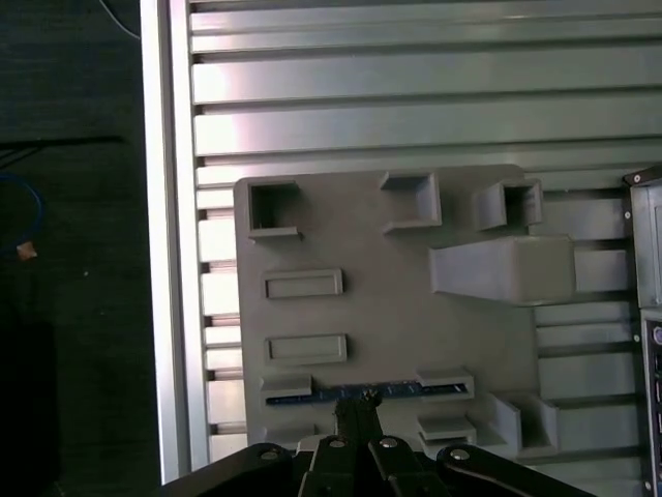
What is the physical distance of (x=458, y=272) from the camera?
24.5 centimetres

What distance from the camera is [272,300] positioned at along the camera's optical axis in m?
0.299

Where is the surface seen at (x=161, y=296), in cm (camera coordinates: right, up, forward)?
(-12.4, -3.1, 30.3)

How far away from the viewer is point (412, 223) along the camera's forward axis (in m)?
0.263

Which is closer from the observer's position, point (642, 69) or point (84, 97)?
point (642, 69)

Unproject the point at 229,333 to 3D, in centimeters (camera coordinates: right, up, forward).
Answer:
(-7.4, -5.9, 30.4)

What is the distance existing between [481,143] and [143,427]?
115.1 cm

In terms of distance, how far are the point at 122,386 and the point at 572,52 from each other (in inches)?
47.69

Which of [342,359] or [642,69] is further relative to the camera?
[642,69]

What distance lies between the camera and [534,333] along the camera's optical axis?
11.97 inches

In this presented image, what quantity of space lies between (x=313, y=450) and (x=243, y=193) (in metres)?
0.182

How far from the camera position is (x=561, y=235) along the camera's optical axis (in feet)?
0.546

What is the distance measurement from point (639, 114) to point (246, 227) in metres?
0.314

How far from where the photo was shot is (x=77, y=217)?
1132 millimetres

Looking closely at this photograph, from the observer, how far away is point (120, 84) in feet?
3.798

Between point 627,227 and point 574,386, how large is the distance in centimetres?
12.9

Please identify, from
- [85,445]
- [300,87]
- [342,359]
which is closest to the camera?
[342,359]

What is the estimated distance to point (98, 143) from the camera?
3.747 ft

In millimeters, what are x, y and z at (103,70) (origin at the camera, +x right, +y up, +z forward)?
(-646, 524, 1160)

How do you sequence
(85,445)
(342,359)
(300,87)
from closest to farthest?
(342,359) → (300,87) → (85,445)

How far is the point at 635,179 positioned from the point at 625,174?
0.017m

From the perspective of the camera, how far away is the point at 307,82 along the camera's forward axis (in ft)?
1.019

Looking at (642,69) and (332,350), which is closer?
(332,350)
